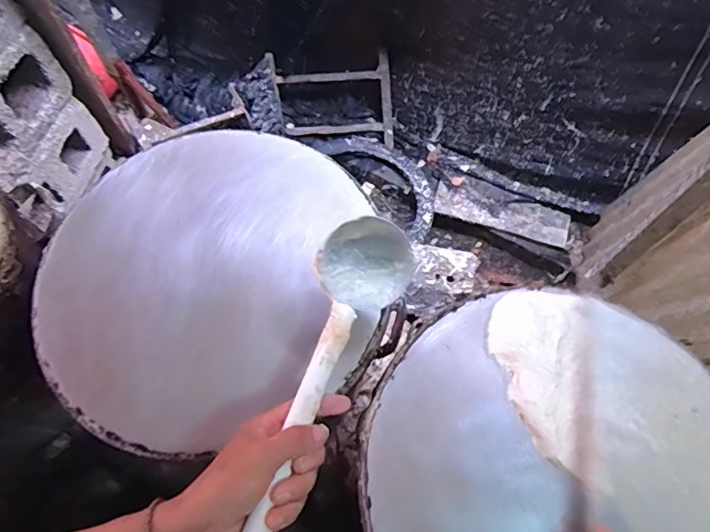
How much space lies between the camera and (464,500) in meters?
0.458

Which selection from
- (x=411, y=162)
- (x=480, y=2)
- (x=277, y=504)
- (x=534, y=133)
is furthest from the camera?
(x=411, y=162)

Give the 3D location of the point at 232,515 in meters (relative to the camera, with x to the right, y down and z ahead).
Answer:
(-0.086, 0.176, 0.348)

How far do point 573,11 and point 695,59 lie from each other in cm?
27.0

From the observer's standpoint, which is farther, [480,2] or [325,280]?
[480,2]

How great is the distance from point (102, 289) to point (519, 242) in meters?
1.273

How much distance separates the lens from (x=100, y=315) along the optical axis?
0.532 m

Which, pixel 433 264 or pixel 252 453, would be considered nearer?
pixel 252 453

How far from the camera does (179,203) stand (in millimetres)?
583

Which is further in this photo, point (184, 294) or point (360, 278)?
point (184, 294)

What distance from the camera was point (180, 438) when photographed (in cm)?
48.0

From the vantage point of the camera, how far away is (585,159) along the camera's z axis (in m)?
1.384

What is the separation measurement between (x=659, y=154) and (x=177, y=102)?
60.80 inches

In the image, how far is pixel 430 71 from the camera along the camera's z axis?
1.442m

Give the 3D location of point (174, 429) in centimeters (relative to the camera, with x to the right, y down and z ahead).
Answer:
(-17.7, 16.0, 48.5)

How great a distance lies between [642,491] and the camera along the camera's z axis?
45.7cm

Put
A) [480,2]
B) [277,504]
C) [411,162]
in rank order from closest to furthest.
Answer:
[277,504] → [480,2] → [411,162]

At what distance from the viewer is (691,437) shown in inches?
19.18

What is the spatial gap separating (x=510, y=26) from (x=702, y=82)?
17.22 inches

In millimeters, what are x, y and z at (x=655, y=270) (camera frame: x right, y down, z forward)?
(630, 9, 1036)

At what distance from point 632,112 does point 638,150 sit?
121 millimetres

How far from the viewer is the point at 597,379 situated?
1.640ft

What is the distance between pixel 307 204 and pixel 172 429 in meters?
0.281
